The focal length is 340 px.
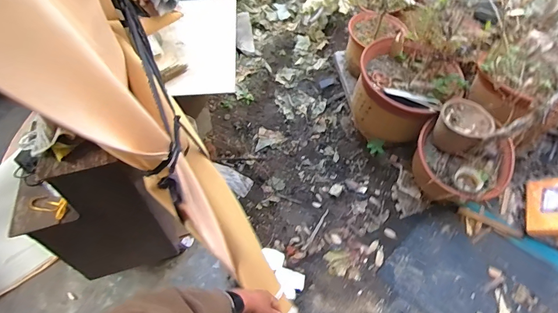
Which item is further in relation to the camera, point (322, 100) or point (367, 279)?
point (322, 100)

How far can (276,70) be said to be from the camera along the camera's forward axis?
7.953 feet

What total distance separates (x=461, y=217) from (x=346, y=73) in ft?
3.653

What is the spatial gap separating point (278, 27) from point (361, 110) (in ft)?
4.521

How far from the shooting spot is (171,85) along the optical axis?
158.2cm

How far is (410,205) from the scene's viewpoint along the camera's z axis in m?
1.728

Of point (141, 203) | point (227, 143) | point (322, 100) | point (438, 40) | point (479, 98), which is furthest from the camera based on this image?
point (322, 100)

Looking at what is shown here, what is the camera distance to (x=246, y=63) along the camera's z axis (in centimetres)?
242.8

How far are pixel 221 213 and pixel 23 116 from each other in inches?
64.08

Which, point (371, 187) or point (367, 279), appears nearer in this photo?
point (367, 279)

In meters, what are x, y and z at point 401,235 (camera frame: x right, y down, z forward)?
(0.597, 0.387, 1.660)

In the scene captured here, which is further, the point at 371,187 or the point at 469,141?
the point at 371,187

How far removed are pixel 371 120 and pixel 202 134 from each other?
0.959m

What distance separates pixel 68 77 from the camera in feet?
2.666

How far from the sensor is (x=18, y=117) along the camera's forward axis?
6.395 feet

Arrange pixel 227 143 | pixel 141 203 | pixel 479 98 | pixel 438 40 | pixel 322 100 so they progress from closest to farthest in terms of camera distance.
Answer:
pixel 141 203, pixel 438 40, pixel 479 98, pixel 227 143, pixel 322 100

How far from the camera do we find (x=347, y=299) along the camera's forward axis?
1.521 m

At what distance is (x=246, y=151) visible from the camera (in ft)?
6.679

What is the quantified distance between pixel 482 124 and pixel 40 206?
1.715 meters

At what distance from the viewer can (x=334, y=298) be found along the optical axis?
60.24 inches

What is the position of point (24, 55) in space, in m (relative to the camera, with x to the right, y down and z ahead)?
(-0.570, -0.226, 0.764)

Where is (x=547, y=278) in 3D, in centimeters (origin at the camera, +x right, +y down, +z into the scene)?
(115.1, 52.6, 146.2)

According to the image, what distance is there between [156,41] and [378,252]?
151.1cm
